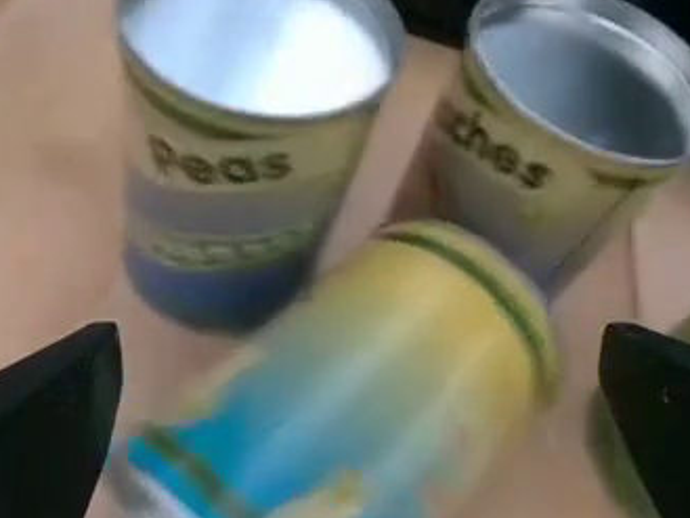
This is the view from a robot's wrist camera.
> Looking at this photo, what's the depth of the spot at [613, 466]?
8.6 inches.
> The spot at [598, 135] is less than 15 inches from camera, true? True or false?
True.
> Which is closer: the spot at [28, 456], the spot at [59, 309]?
The spot at [28, 456].
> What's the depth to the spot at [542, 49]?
6.7 inches.
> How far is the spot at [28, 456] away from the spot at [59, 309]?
5.5 inches.
